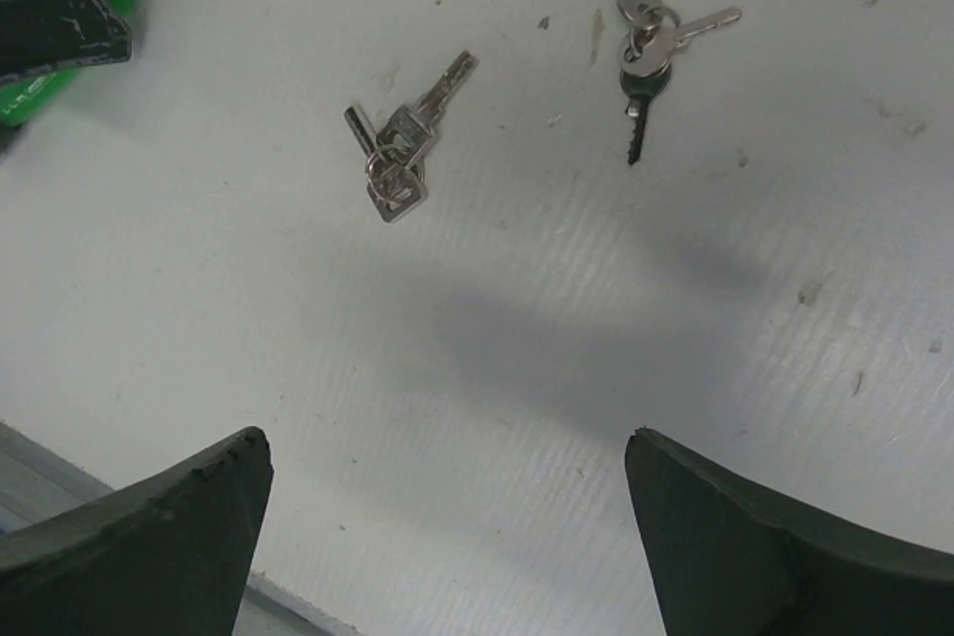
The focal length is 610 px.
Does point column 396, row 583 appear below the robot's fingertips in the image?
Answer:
Yes.
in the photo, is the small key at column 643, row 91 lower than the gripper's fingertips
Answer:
No.
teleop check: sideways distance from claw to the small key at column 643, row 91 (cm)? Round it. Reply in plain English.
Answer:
Measured sideways from the fingers, the position of the small key at column 643, row 91 is 6 cm right.
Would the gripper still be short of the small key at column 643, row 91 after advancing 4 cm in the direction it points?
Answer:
Yes
